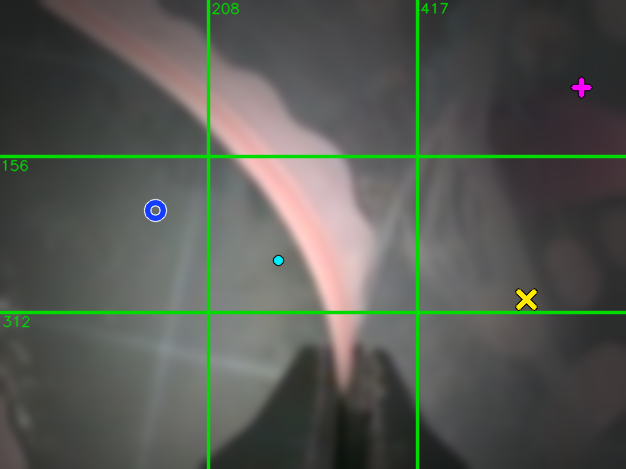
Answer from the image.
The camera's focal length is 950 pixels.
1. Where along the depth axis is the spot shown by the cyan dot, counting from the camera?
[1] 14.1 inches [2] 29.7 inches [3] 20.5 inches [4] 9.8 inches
[1] 14.1 inches
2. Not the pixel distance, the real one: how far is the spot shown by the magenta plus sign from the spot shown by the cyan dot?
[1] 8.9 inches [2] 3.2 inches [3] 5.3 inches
[3] 5.3 inches
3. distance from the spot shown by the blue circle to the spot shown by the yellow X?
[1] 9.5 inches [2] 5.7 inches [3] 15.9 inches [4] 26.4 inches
[2] 5.7 inches
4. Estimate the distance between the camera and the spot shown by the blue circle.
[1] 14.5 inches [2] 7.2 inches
[1] 14.5 inches
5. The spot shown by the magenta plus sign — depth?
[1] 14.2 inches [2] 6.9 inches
[1] 14.2 inches
